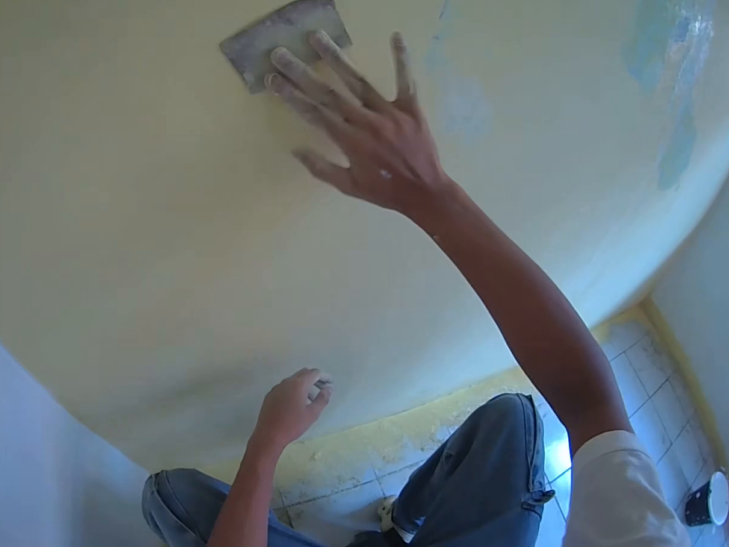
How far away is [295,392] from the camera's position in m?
0.521

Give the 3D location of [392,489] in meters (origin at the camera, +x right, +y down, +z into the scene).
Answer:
(0.108, 0.664, 1.004)

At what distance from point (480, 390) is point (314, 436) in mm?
650

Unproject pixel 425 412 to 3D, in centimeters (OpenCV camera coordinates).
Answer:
(22.1, 46.9, 119.7)

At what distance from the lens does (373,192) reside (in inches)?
13.42

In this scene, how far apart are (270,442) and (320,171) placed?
1.197ft

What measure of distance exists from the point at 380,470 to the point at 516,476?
663 millimetres

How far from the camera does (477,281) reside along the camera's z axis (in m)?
0.354

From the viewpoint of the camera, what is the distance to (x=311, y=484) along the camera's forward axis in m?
0.974

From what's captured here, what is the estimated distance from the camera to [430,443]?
3.715 ft

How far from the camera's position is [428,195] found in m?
0.339

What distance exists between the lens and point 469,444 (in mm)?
561

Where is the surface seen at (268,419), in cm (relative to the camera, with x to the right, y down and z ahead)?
(-13.6, 21.2, 49.3)

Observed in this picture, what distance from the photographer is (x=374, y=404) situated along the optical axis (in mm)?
1048

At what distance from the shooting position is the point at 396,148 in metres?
0.314

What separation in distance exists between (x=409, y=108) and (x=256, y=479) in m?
0.468

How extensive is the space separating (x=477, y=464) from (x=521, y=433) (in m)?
0.087
